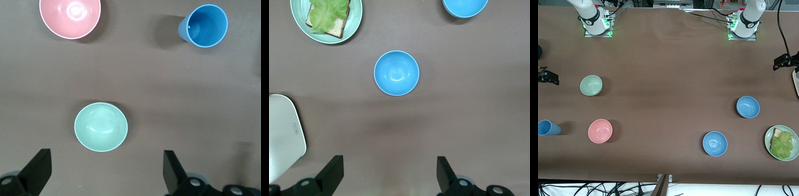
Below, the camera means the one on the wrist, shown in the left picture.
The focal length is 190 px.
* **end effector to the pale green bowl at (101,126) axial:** 35.8 cm
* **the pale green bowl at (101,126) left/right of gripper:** left
